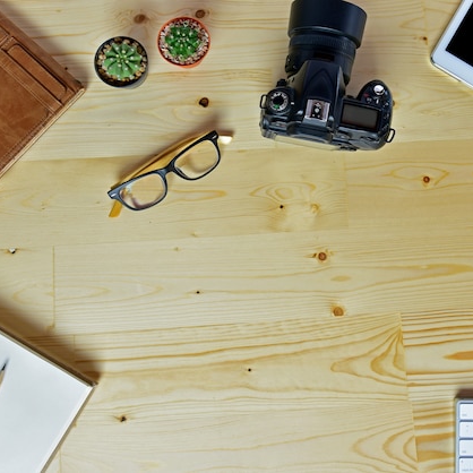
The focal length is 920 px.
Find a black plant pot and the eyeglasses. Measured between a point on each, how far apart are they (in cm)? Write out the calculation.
Black plant pot: at (121, 62), depth ≈ 99.9 cm
Eyeglasses: at (155, 172), depth ≈ 98.8 cm
Gap in the image plane ≈ 12.6 cm
Depth gap = 99.9 − 98.8 = 1.1 cm
Total distance = √(gap in the image plane² + depth gap²) = √(12.6² + 1.1²) = 12.6 cm
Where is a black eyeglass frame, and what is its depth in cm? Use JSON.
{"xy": [166, 170], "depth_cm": 99.1}
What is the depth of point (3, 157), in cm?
100.0
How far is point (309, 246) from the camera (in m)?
1.016
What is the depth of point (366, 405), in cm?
100.5
